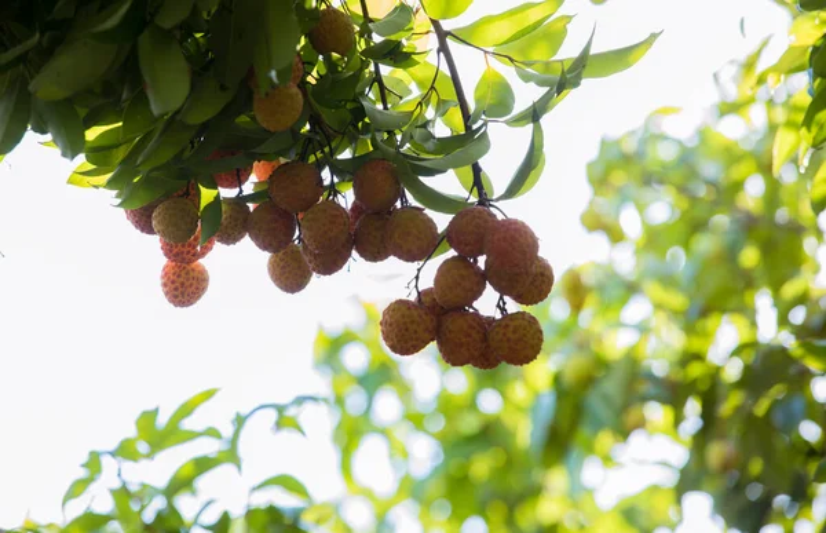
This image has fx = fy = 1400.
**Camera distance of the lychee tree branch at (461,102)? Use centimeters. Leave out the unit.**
82.7

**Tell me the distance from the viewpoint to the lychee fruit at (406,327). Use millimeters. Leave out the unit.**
849

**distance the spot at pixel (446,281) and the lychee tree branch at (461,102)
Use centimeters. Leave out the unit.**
10.7

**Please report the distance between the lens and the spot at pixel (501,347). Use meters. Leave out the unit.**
0.841

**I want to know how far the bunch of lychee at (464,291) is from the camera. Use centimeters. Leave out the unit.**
83.6

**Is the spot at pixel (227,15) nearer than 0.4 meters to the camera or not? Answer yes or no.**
No.

